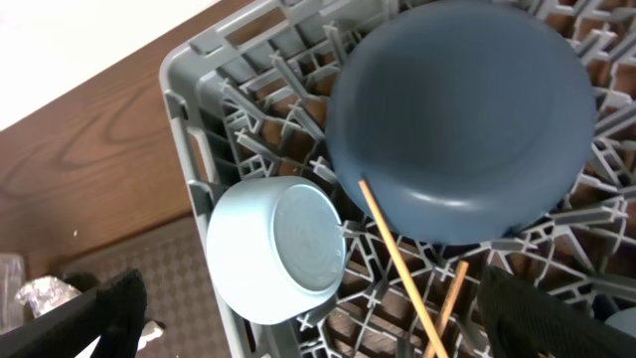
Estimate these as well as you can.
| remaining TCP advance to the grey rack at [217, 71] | 11 inches |
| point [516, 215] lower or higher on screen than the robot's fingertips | higher |
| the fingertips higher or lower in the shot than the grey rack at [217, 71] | lower |
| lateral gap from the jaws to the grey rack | left 4 inches |
